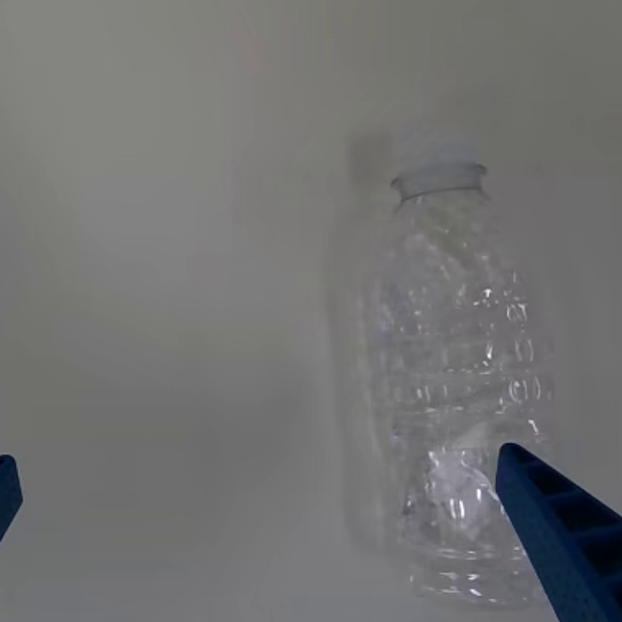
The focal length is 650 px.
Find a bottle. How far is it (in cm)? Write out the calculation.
Pixel: (434, 466)
Edges: (353, 384), (552, 384)
Size in pixels = 552 - 353 = 199 px
Real size: about 7.8 cm
Distance = focal length * real size / size in pixels = 650 * 7.8 / 199 = 25.5 cm
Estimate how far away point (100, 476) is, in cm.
24.5
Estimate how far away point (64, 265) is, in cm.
26.0
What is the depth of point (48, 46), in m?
0.275
